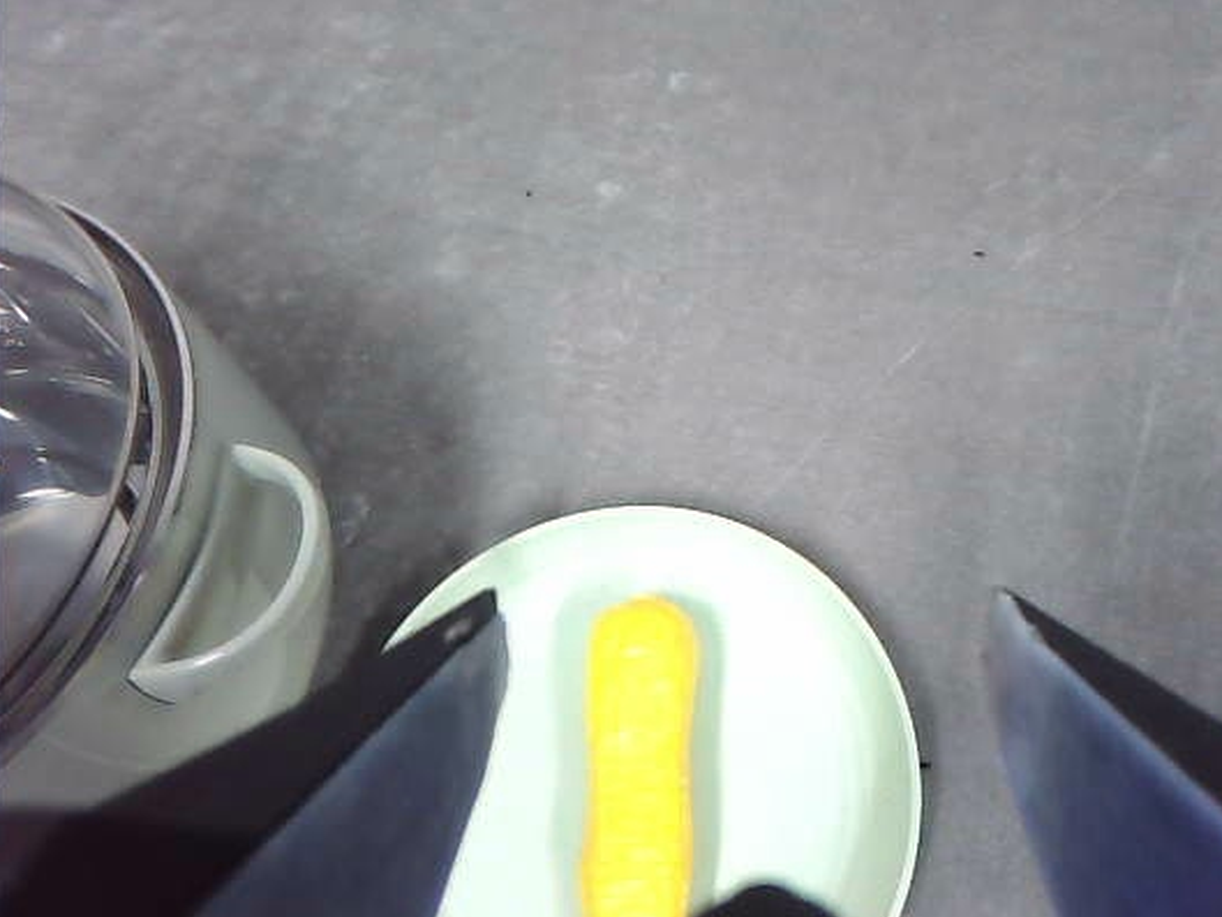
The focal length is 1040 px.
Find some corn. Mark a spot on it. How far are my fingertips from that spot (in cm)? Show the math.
Where the fingertips would meet: at (747, 615), depth: about 13.4 cm
Corn: at (643, 777), depth: about 33.8 cm
Forward = object depth - fingertip depth = 33.8 - 13.4 = 20.4 cm
Right of the fingertips: about -3.4 cm
Down from the fingertips: about 9.2 cm
Straight-line distance = sqrt(forward^2 + right^2 + down^2) = sqrt(20.4^2 + (-3.4)^2 + 9.2^2) = 22.6 cm
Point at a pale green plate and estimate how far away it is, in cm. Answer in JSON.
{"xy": [835, 717], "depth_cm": 38.0}
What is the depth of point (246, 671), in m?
0.309
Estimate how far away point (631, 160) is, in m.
0.533
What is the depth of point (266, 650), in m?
0.316
